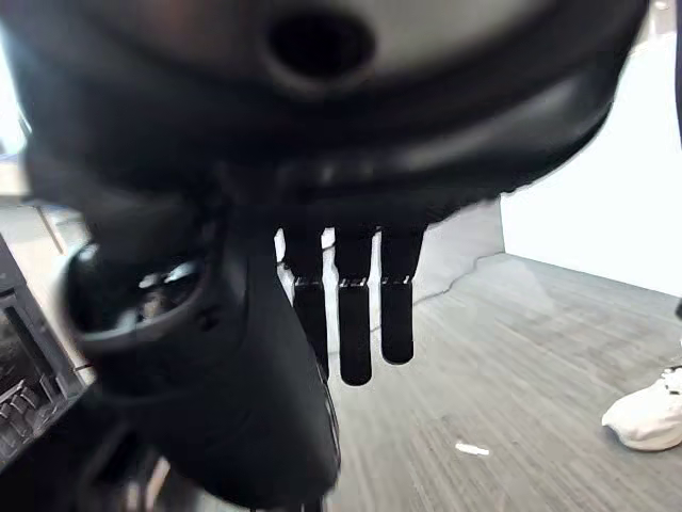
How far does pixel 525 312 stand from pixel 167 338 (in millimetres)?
1101

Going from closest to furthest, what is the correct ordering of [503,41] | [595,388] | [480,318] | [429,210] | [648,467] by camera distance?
[503,41] → [429,210] → [648,467] → [595,388] → [480,318]

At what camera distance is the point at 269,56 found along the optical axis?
4.5 cm

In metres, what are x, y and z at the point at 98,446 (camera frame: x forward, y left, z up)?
(0.051, 0.038, -0.028)

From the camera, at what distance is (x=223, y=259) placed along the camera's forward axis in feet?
0.169

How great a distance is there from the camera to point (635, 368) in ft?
2.199

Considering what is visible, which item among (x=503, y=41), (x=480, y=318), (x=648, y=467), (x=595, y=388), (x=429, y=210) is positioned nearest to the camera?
(x=503, y=41)

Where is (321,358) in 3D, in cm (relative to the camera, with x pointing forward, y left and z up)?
(14.2, 0.8, -4.0)

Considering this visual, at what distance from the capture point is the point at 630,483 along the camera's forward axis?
48.5 cm

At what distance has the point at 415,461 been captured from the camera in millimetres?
625

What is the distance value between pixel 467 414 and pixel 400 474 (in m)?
0.194

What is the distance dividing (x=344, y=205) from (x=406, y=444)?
2.370 ft

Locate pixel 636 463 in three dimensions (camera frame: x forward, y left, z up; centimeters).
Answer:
(50.9, -47.6, -31.5)

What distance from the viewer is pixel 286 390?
2.44 inches

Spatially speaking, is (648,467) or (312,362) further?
(648,467)

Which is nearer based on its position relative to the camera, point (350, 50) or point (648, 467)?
point (350, 50)

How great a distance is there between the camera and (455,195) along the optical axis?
0.066 meters

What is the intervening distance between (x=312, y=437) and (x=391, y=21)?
0.076 meters

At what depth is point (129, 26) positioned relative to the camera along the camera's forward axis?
4.1 centimetres

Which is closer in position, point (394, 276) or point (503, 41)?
point (503, 41)

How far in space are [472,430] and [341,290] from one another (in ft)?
2.178

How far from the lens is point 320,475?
71mm

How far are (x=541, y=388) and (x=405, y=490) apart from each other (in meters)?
0.367
